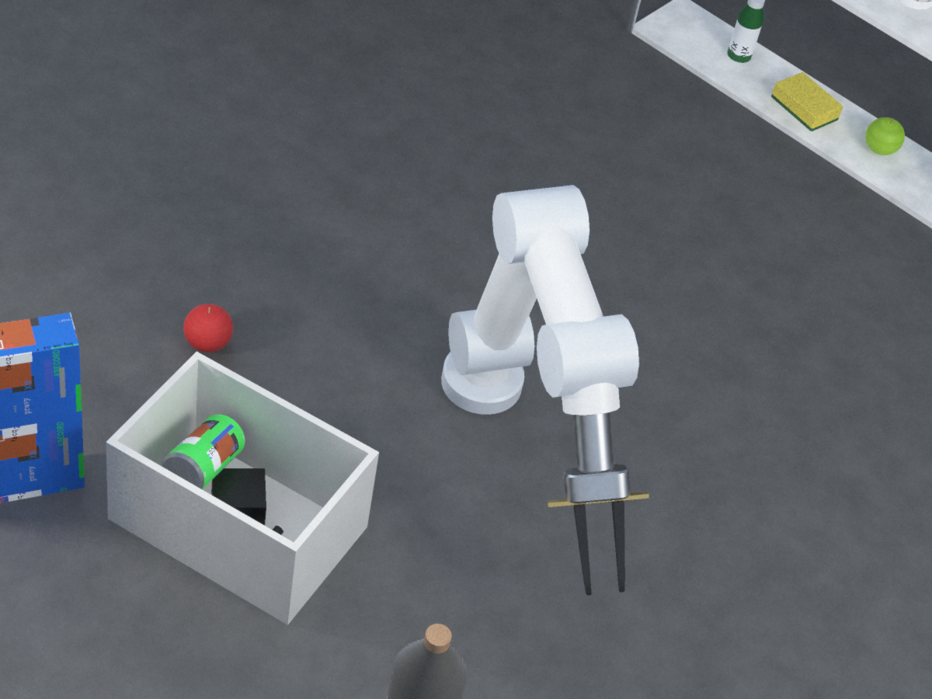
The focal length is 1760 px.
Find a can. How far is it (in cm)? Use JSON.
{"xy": [206, 450], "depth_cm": 238.4}
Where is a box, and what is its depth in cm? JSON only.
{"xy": [242, 491], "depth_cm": 243.5}
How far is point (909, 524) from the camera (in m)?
2.629
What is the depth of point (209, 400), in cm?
248.0
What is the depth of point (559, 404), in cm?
269.4
